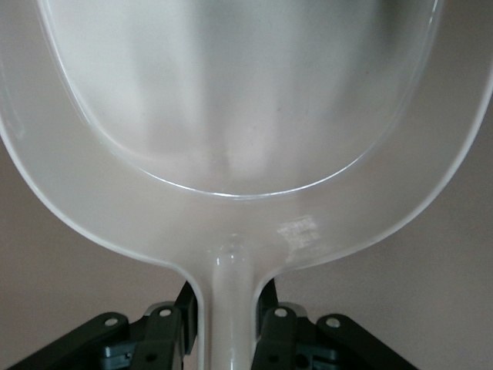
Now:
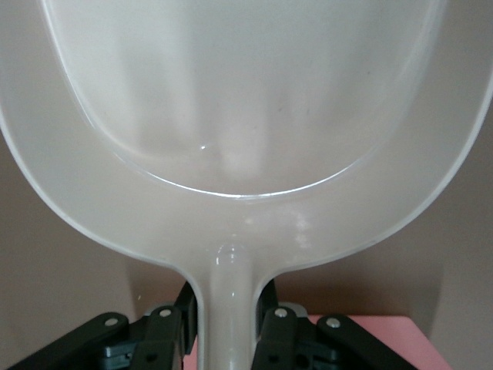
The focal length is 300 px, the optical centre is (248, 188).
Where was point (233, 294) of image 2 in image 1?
moved
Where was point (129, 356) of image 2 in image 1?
on the gripper
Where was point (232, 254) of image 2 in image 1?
moved
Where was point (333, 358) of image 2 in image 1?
on the gripper
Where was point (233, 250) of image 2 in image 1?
moved
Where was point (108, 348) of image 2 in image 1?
on the gripper
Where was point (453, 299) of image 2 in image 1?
out of view
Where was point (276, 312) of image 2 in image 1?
on the gripper
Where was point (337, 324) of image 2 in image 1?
on the gripper
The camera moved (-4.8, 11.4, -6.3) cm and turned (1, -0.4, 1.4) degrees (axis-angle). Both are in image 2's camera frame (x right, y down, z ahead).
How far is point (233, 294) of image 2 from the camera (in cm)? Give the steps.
Same point in image 1: it moved, so can't triangulate
Depth by eye ~ 13.8 cm
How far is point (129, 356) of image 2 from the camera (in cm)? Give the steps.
Same point in image 1: it moves with the camera, so can't triangulate
Depth by eye ~ 10.6 cm
